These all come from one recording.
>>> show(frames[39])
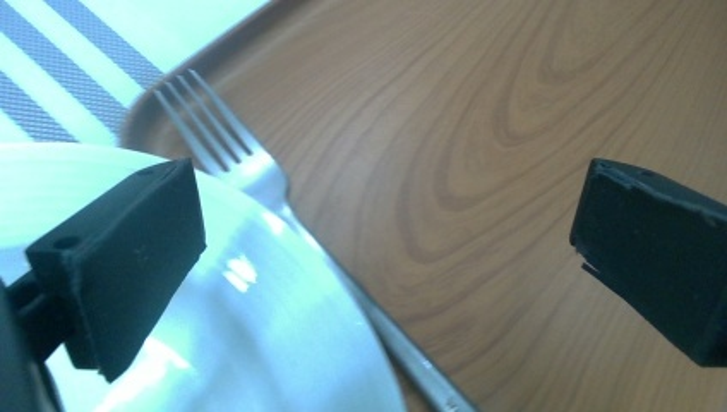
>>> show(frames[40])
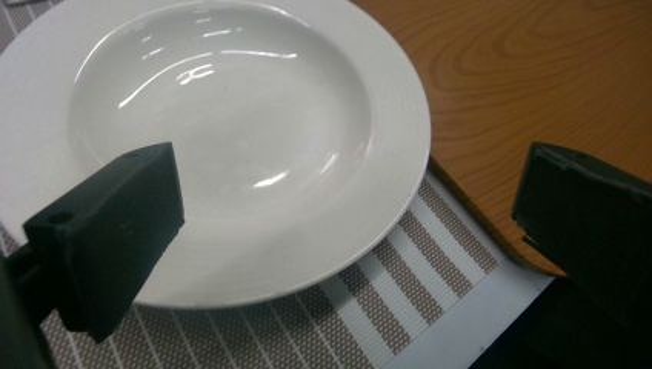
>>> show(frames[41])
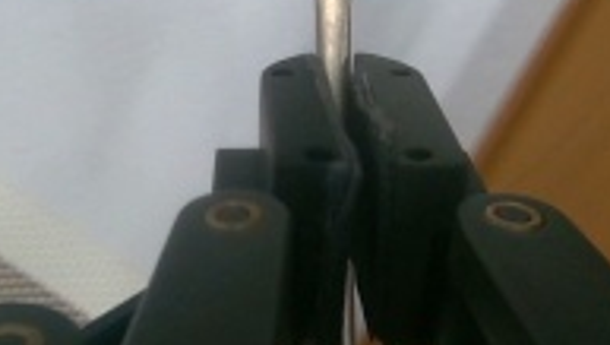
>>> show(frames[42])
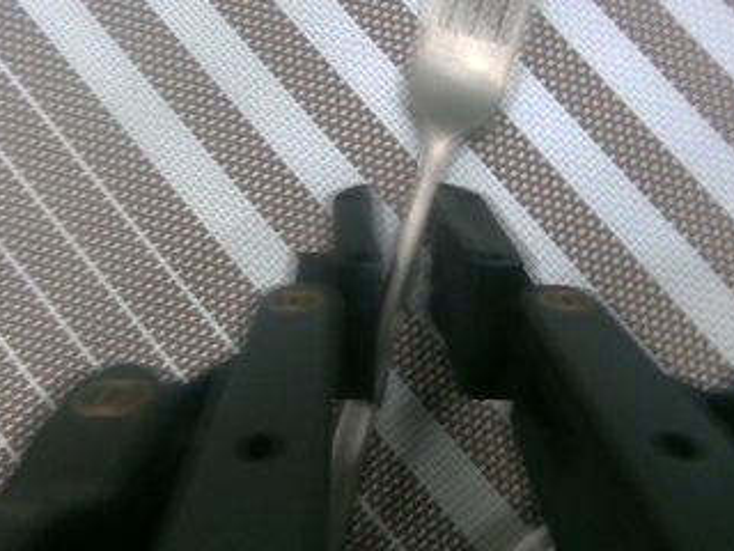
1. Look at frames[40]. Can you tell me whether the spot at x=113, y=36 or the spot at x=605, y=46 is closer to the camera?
spot at x=113, y=36
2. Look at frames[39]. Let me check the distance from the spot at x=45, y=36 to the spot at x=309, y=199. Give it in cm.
14.3
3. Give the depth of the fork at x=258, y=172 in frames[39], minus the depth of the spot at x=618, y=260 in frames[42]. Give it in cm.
4.1
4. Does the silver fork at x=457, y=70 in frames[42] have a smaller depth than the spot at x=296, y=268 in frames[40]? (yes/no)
Yes
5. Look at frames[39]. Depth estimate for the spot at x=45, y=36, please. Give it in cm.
16.7
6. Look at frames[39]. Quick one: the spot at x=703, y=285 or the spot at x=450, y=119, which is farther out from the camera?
spot at x=450, y=119
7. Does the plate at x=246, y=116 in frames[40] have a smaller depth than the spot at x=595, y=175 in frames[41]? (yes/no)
No
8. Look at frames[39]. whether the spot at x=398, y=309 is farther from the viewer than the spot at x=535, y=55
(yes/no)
No
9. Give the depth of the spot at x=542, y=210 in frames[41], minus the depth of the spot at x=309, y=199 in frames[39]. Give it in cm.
-7.1
